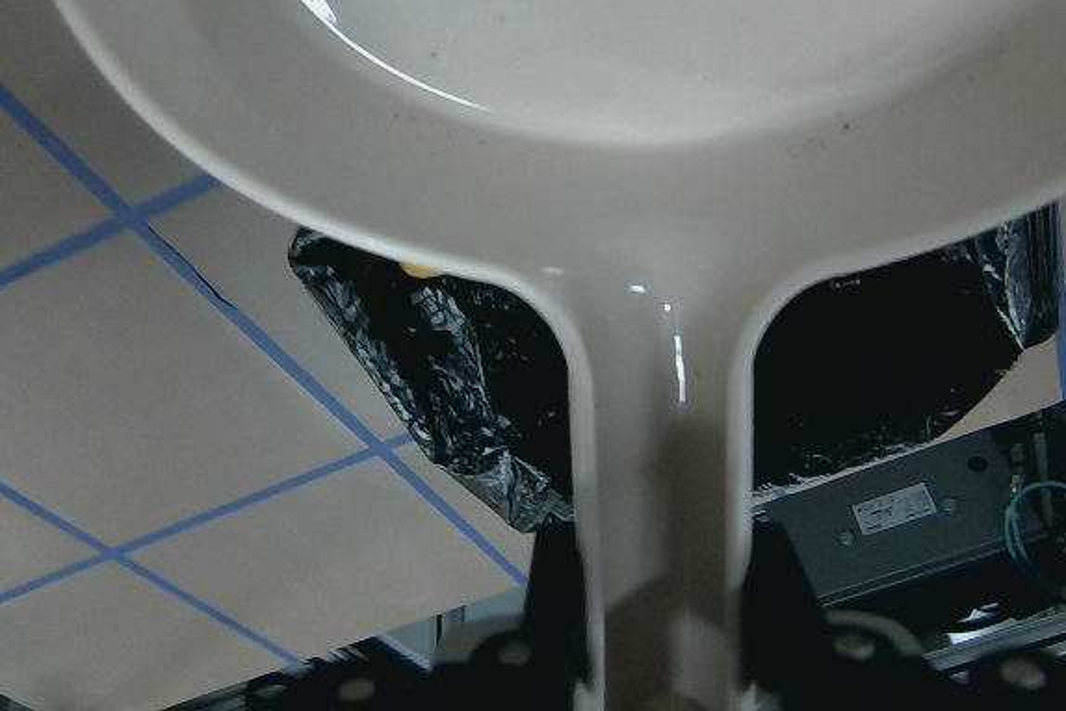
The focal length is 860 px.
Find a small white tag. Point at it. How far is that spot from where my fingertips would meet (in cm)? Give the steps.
Where the fingertips would meet: pixel (662, 578), depth ≈ 16.0 cm
Small white tag: pixel (905, 505), depth ≈ 154.3 cm
Ahead = object depth − fingertip depth = 154.3 − 16.0 = 138.3 cm
Right of the fingertips ≈ 54.1 cm
Down from the fingertips ≈ 36.8 cm
Total distance = √(ahead² + right² + down²) = √(138.3² + 54.1² + 36.8²) = 153.0 cm
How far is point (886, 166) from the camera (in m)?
0.162
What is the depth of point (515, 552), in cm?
72.1
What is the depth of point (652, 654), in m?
0.138
